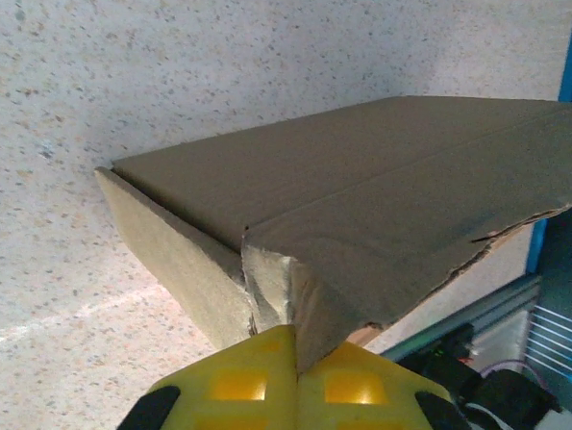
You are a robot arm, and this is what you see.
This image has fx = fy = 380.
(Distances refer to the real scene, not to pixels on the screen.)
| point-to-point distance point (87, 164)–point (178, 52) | 9.3 centimetres |
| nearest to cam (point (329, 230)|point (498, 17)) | point (329, 230) |
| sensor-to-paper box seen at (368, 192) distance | 12.8 centimetres |
